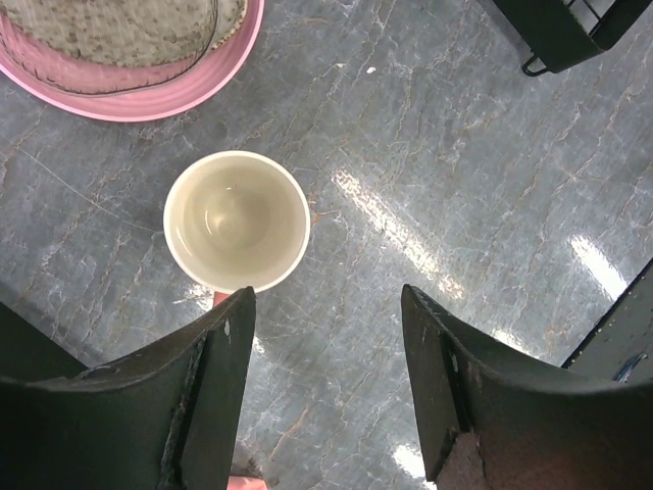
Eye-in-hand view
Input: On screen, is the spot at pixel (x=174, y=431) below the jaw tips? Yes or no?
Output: Yes
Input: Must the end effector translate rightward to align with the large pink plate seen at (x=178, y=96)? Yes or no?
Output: No
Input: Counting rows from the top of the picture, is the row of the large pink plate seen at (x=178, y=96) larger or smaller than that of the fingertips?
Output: Smaller
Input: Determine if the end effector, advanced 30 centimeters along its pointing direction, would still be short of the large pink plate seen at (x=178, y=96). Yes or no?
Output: No
